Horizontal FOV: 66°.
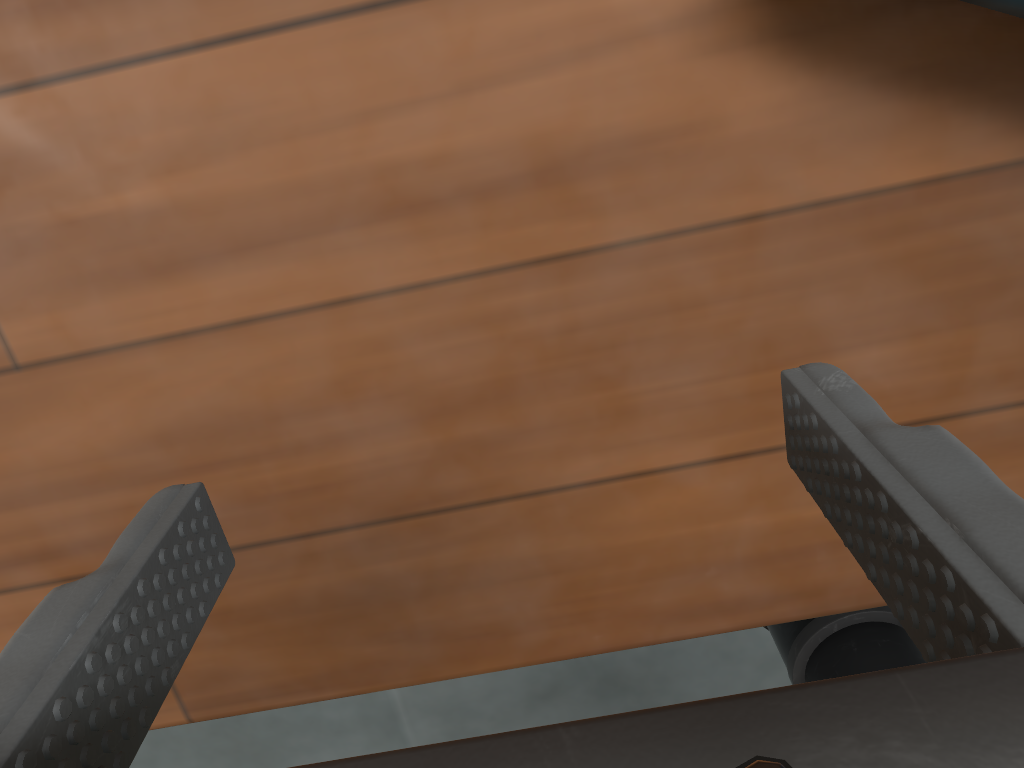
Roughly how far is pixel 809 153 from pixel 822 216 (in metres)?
0.030

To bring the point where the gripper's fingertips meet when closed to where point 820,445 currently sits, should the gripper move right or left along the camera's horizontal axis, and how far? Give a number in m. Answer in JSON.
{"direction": "right", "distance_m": 0.053}

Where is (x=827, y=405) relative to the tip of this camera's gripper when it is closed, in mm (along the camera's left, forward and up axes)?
(-55, -24, 13)

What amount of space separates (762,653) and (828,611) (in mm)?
1221

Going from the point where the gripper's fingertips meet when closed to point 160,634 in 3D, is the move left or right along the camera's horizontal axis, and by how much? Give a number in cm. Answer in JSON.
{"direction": "left", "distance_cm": 5.4}

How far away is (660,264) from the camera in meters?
0.365

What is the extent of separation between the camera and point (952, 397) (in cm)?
39.3

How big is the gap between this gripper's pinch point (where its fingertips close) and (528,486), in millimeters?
262

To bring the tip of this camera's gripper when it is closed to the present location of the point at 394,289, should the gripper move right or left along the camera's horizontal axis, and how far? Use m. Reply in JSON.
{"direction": "left", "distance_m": 0.052}

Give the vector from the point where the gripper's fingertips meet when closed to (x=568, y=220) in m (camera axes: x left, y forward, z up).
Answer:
(-0.029, 0.205, 0.091)

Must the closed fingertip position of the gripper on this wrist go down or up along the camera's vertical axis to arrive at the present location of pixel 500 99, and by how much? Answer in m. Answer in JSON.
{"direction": "up", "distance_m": 0.139}

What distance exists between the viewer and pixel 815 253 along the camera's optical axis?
1.194ft

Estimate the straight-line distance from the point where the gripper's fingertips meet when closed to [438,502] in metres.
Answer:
0.268

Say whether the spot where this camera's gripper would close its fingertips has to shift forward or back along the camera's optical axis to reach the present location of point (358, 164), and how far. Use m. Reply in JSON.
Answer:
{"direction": "forward", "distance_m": 0.194}

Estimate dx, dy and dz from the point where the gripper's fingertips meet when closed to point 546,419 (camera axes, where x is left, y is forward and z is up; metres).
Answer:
(-0.021, 0.244, -0.001)

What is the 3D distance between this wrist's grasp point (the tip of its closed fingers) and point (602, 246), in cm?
22.9

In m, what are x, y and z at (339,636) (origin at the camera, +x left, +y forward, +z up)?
(0.099, 0.448, -0.144)

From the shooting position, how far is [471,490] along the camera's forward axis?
411 mm

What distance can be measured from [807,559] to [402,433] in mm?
232

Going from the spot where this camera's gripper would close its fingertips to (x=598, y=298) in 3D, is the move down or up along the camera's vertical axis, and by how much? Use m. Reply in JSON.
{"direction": "up", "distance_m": 0.057}
